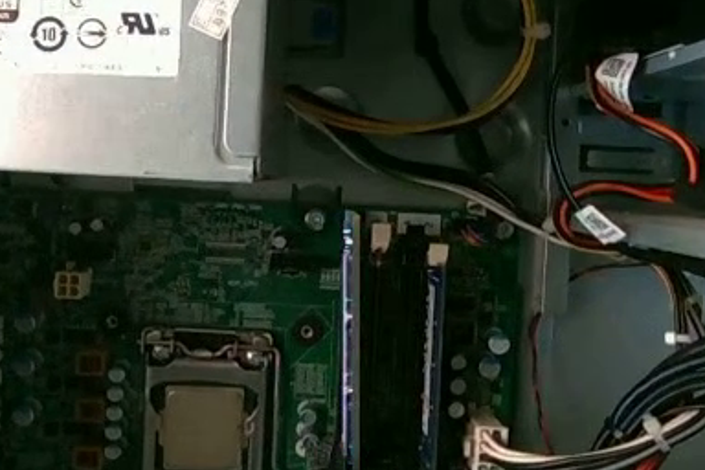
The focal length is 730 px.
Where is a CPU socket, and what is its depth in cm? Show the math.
Position in the image: (210, 382)
Edges: (145, 415), (270, 415)
Size in pixels = 270 - 145 = 125 px
Real size ≈ 4.7 cm
Distance from the camera = focal length × real size / size in pixels = 730 × 4.7 / 125 = 27.4 cm
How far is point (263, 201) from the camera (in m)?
0.28
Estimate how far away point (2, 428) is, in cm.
28.0
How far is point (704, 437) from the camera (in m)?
0.30
